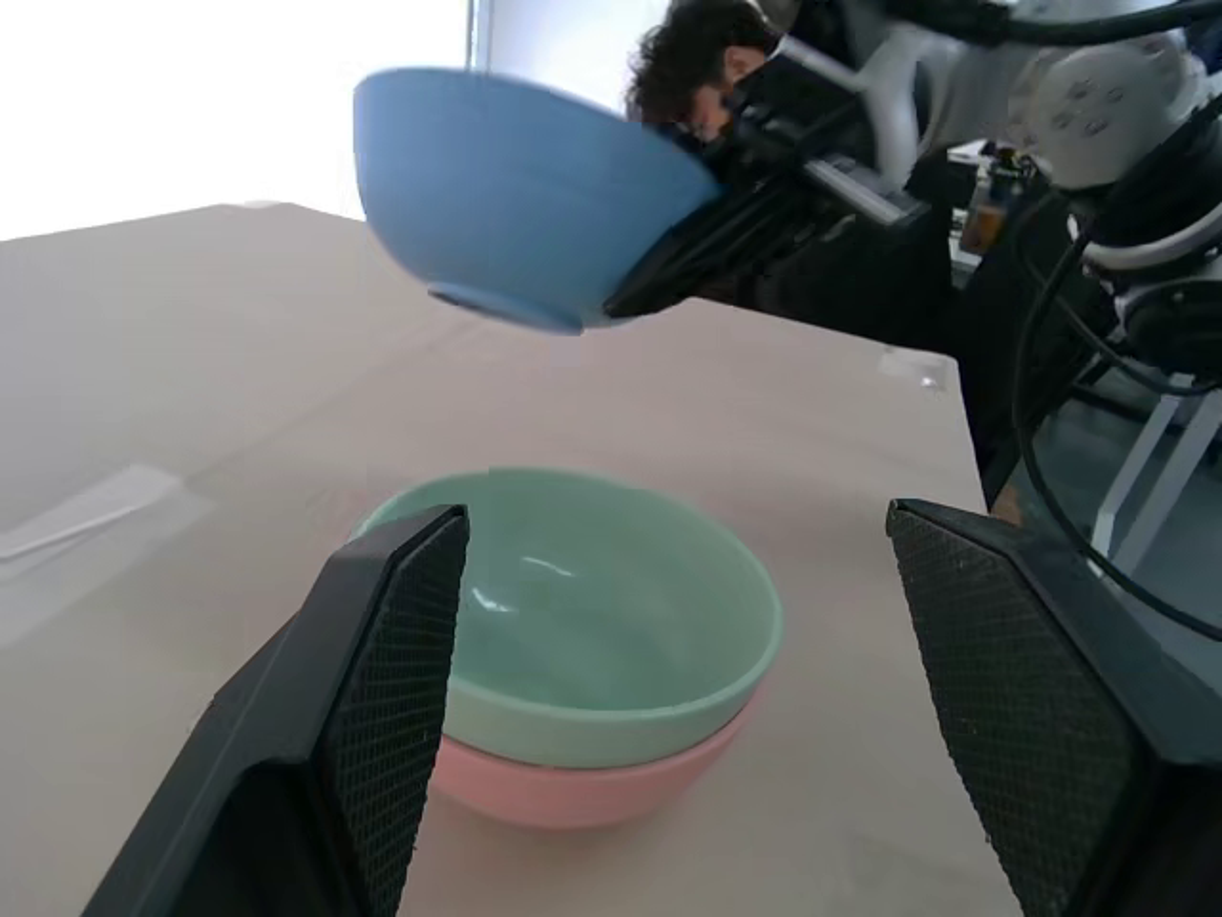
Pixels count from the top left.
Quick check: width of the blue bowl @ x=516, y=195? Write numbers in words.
ten centimetres

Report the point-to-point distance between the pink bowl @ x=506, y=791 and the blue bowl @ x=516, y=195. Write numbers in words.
seventeen centimetres

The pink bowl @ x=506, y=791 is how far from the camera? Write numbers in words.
twenty centimetres

